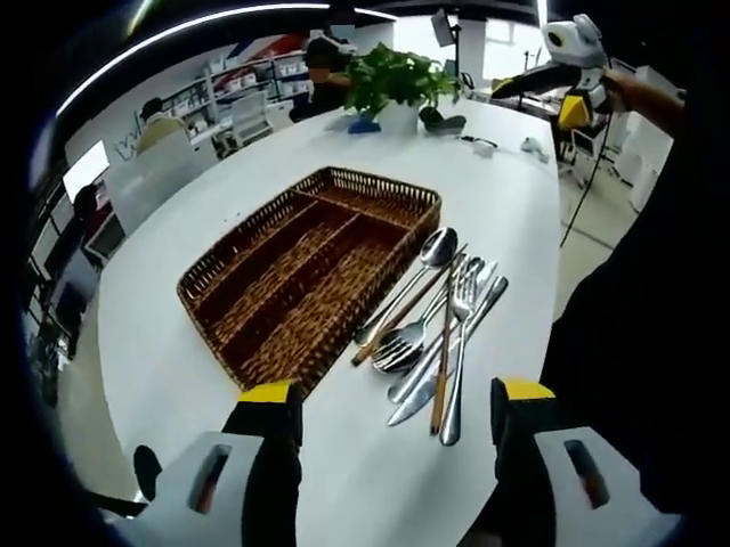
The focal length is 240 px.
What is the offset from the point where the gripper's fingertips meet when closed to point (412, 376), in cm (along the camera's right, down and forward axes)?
(2.8, 4.6, 10.1)

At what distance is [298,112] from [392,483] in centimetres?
197.8

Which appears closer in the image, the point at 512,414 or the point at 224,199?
the point at 512,414

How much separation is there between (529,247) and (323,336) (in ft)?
1.067

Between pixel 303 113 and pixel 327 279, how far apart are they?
5.504 ft

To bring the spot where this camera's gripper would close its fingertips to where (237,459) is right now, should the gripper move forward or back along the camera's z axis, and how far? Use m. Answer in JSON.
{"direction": "back", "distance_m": 0.076}

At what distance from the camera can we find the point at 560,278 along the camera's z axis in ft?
3.929

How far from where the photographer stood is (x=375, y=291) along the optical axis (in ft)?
0.854

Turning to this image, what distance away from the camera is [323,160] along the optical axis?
57.5 cm

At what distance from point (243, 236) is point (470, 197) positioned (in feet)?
1.349

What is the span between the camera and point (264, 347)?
242mm

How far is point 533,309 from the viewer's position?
26.4 cm

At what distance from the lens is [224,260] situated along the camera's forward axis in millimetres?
320

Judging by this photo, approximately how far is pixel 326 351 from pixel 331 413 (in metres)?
0.062

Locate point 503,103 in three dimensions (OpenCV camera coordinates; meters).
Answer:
(1.425, -2.158, 2.096)

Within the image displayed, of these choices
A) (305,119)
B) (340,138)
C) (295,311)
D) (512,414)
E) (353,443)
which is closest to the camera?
(512,414)

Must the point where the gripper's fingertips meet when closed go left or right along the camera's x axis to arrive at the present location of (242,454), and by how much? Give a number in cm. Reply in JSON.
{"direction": "left", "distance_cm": 4.4}

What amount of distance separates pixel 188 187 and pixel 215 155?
1.749 meters

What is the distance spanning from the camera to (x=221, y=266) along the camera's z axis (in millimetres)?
318

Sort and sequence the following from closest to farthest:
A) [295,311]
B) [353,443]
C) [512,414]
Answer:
[512,414] → [353,443] → [295,311]

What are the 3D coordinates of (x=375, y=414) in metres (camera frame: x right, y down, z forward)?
(-0.010, 0.127, 0.203)

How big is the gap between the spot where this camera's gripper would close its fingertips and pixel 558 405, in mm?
90

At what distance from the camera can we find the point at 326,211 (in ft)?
1.181

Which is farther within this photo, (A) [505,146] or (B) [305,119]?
(B) [305,119]

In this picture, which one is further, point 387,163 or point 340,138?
point 340,138

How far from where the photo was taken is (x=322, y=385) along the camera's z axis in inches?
8.73

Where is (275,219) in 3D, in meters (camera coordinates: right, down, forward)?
(-0.195, -0.106, 0.381)
